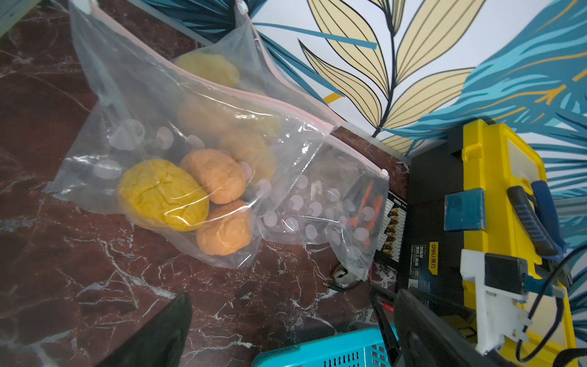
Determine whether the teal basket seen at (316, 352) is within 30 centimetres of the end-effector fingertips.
yes
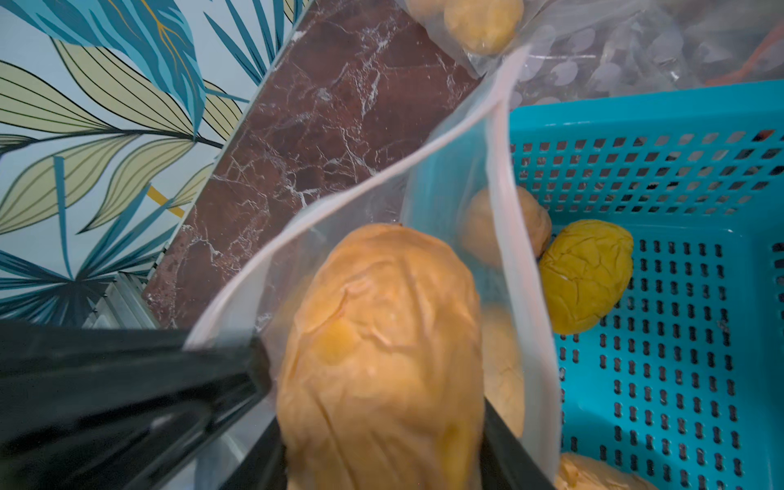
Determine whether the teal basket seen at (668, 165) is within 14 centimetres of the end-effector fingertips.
no
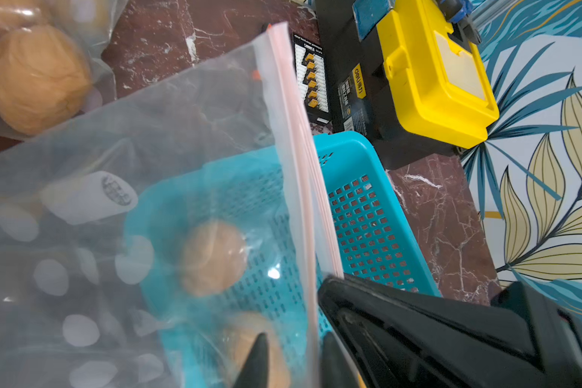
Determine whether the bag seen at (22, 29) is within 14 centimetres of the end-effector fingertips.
no
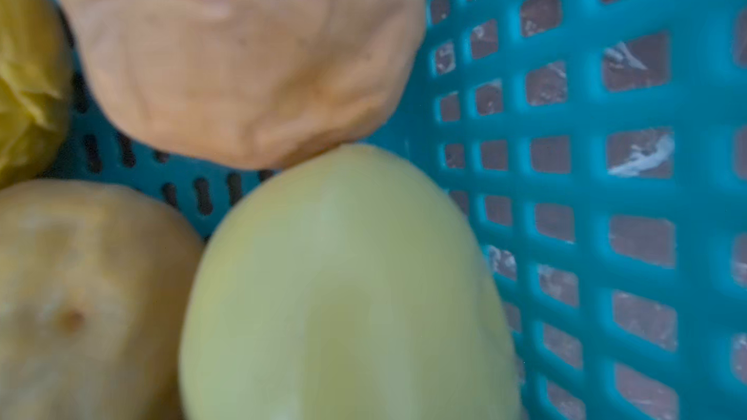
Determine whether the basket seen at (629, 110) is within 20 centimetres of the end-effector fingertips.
yes
